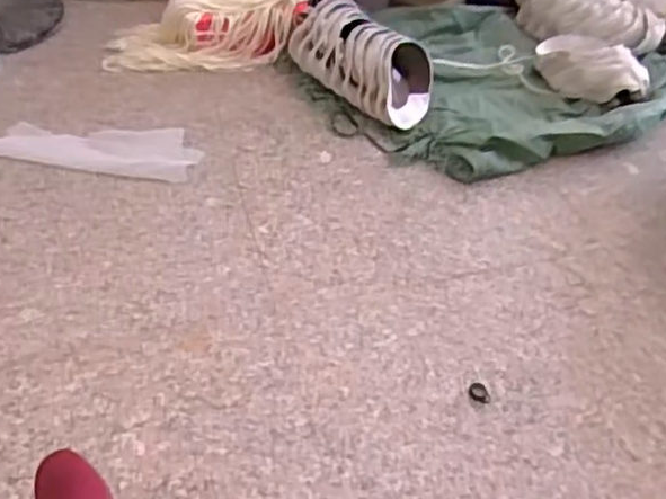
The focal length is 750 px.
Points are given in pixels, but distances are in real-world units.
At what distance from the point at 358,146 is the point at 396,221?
0.234m

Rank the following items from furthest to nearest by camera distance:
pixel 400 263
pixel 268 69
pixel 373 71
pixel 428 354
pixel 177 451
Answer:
pixel 268 69
pixel 373 71
pixel 400 263
pixel 428 354
pixel 177 451

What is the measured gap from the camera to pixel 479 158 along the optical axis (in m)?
1.441

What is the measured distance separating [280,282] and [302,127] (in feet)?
1.477

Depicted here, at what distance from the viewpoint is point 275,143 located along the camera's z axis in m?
1.518

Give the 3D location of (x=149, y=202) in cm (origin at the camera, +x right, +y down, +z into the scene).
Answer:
(-33.5, -8.6, 137.0)

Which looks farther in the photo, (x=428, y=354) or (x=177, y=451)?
(x=428, y=354)

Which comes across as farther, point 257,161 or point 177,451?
point 257,161

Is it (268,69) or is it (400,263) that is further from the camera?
(268,69)

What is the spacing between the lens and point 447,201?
1396 mm

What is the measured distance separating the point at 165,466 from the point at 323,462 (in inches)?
8.18

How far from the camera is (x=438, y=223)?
135.1cm

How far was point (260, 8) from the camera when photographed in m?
1.681

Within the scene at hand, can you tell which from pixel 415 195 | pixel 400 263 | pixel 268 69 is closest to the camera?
pixel 400 263

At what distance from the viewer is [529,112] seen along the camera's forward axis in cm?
162.4

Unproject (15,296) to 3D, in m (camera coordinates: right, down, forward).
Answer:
(-0.498, 0.074, 1.177)

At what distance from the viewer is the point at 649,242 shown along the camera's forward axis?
52.46 inches

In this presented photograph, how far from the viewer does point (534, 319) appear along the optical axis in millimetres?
1191

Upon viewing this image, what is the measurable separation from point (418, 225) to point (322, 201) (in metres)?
0.185

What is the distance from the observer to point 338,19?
1.667m

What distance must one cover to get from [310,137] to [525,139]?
425 mm

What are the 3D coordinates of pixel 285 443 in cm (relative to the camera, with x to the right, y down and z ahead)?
(-6.4, 26.2, 101.3)

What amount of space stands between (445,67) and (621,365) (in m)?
0.885
